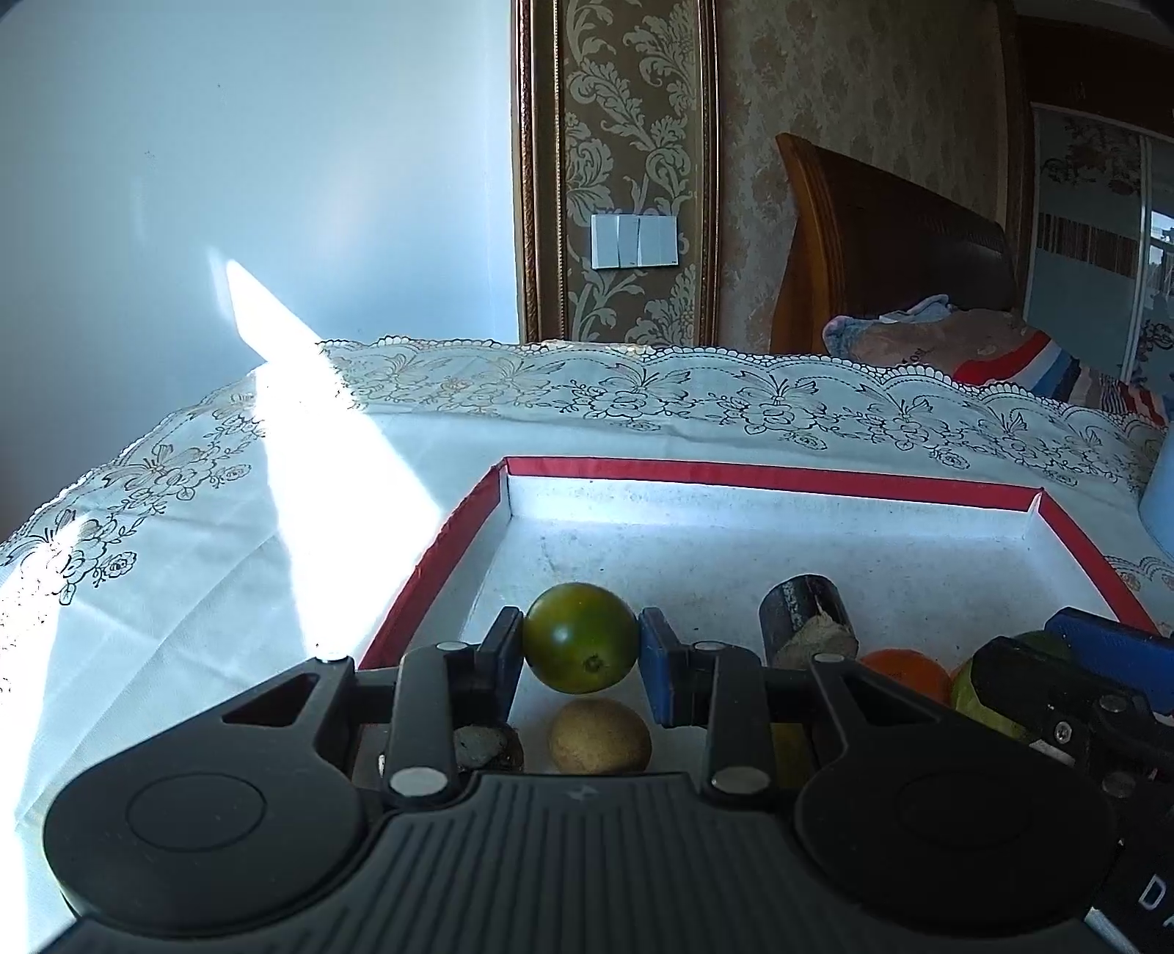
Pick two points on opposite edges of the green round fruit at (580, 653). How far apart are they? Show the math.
Physical size: about 3.0 cm
Edges: (580, 583), (580, 693)
Apparent size = 693 - 583 = 110 px
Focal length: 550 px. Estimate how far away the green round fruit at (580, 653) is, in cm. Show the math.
Depth = focal length * physical size / apparent size = 550 * 3.0 / 110 = 15.0 cm
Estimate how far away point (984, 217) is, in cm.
169.6
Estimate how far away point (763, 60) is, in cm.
86.0
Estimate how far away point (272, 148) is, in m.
0.560
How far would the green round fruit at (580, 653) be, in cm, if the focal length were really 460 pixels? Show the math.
Depth = focal length * physical size / apparent size = 460 * 3.0 / 110 = 12.5 cm
